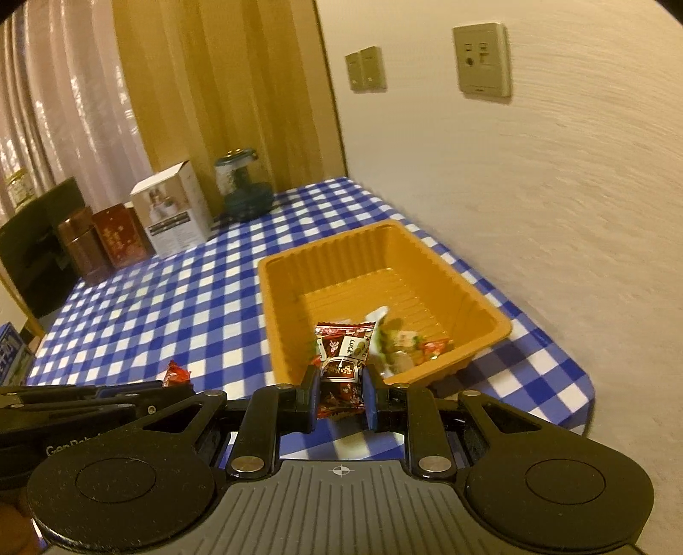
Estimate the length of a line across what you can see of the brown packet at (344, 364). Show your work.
Actual size ≈ 4.3 cm
Endpoints: (344, 324), (344, 415)
Size in pixels = 415 − 324 = 91 px
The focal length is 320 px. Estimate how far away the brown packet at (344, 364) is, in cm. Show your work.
Depth = focal length × actual size ÷ size in pixels = 320 × 4.3 ÷ 91 = 15.1 cm
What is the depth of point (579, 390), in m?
0.25
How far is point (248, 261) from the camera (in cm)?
59.5
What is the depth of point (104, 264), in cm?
67.6
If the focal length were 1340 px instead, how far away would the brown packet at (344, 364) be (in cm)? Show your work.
Depth = focal length × actual size ÷ size in pixels = 1340 × 4.3 ÷ 91 = 63.3 cm
